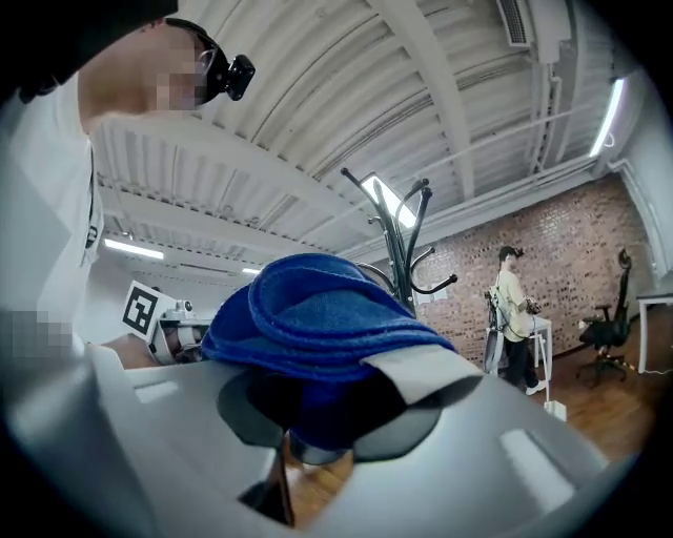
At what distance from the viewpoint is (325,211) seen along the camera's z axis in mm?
1994

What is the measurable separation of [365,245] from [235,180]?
225.7 centimetres

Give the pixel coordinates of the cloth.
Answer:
[314,326]

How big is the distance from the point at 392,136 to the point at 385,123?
6.66 inches

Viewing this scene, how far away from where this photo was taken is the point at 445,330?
2046 mm

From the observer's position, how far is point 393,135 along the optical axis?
1275 millimetres

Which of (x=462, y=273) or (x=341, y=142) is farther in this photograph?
(x=462, y=273)

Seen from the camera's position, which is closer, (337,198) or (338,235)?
(337,198)

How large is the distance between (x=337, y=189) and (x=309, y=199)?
1.563 ft

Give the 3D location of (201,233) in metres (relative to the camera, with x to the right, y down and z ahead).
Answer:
(-2.053, -0.472, 1.975)

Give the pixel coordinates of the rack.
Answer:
(405, 252)

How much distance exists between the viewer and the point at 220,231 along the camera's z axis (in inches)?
86.21

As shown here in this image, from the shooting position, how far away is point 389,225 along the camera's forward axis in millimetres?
425

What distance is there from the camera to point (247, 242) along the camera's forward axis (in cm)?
252.0

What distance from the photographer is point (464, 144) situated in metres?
1.062

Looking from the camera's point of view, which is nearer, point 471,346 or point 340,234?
point 471,346

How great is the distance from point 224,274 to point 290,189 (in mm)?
3794

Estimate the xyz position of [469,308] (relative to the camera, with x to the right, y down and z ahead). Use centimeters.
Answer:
(195.1, 64.1, 186.6)

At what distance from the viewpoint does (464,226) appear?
2.071m
